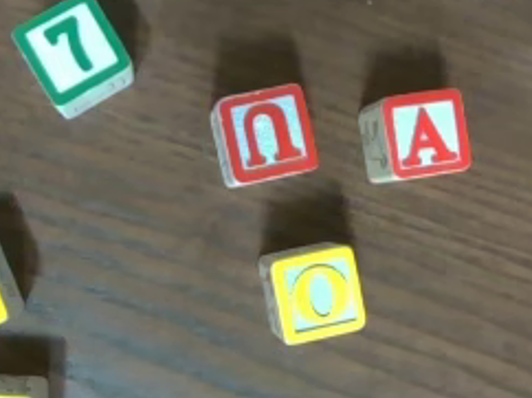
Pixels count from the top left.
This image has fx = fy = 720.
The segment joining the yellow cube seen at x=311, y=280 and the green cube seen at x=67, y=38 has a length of 11.5 cm.
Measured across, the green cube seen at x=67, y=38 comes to 3.0 cm.
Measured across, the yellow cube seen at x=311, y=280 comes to 3.3 cm.
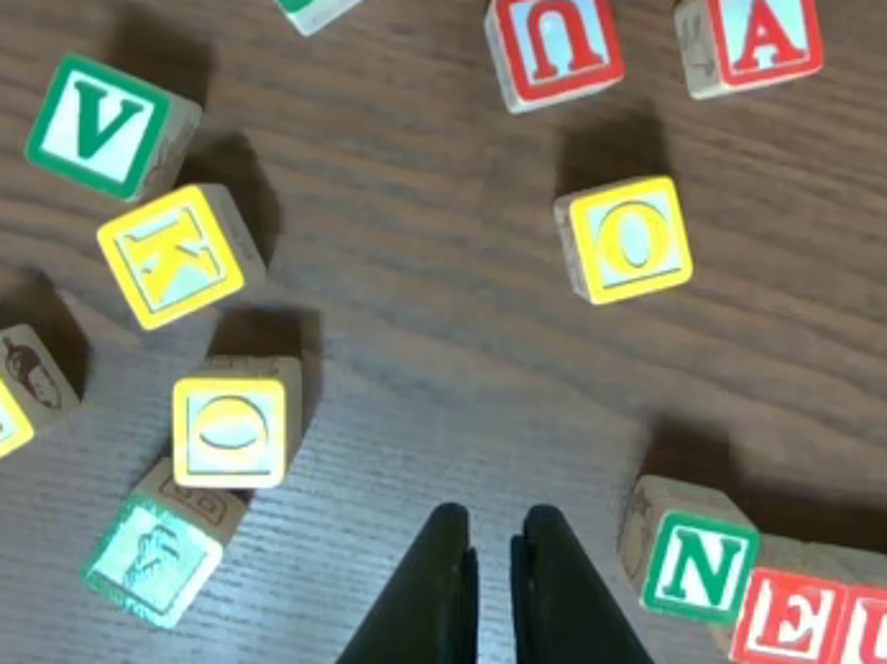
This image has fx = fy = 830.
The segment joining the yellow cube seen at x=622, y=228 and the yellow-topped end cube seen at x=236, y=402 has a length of 11.4 cm.
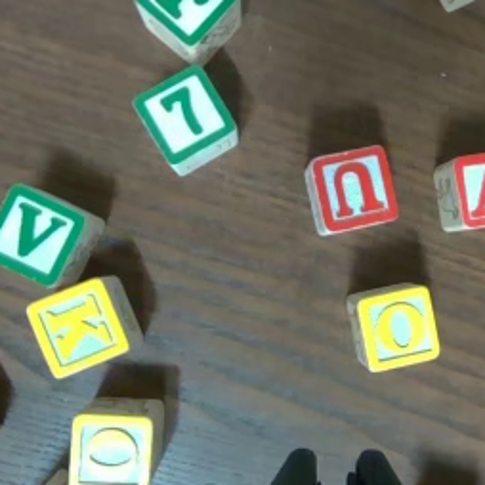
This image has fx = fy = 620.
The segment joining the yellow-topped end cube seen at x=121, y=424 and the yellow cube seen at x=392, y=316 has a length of 11.2 cm.
